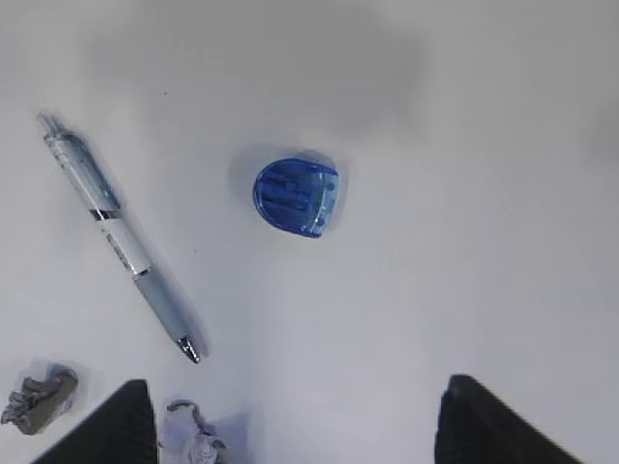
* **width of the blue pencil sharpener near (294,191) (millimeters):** 41
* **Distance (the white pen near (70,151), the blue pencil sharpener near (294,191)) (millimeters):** 115
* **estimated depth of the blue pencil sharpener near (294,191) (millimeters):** 297
